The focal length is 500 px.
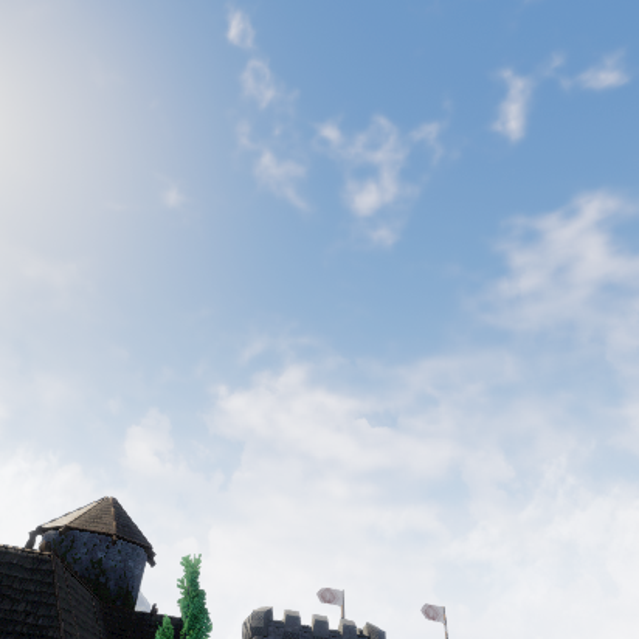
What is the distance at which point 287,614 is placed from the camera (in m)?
45.8

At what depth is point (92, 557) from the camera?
76.6ft

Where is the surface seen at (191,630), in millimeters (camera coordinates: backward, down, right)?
(-14802, 9001, -3946)

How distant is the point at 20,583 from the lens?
1303cm

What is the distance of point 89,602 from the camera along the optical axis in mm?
18864

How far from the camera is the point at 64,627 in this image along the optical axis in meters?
12.8

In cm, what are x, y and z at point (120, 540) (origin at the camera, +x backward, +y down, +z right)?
(-2437, 1091, -1019)

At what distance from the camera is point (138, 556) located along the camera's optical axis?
25.2m

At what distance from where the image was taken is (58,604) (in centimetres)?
1282

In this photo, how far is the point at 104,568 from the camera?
922 inches

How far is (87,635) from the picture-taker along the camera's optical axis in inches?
639

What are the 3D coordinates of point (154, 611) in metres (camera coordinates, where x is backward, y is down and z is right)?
(-24.30, 14.08, -8.34)
